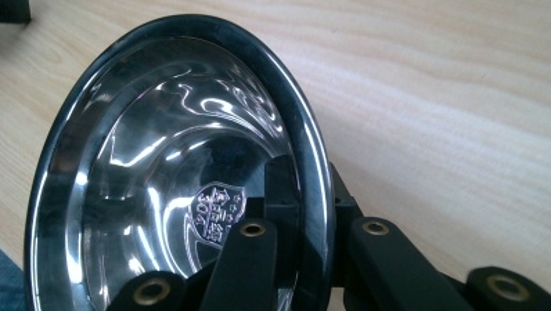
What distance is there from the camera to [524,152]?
0.511 feet

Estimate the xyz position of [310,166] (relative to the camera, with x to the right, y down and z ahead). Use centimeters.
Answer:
(0.9, 0.3, 7.7)

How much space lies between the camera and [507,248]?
0.145 metres

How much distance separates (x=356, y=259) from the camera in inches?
2.66

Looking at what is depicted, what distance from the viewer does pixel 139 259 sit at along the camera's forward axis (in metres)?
0.163

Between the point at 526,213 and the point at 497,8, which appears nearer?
the point at 526,213

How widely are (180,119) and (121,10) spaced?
0.147 m

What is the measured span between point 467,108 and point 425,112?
0.022 m

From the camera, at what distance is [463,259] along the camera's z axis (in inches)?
5.77

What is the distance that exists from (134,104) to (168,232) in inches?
2.85

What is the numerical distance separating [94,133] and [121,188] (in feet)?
0.109

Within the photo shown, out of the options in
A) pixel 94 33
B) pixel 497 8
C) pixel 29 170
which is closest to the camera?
pixel 497 8

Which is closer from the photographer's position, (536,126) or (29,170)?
(536,126)

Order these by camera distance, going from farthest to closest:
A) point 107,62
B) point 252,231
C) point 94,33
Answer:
point 94,33, point 107,62, point 252,231

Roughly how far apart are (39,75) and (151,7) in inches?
4.14

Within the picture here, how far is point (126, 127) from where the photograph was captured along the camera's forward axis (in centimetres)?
16.4

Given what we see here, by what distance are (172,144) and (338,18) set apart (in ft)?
0.442

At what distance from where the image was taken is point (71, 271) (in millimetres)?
146

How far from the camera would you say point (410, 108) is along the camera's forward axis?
17.3 centimetres

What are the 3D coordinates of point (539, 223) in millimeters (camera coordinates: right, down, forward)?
(127, 33, 146)

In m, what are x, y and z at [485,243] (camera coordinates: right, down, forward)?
(0.103, 0.043, 0.147)

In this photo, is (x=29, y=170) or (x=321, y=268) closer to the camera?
(x=321, y=268)

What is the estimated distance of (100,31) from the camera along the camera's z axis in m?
0.240
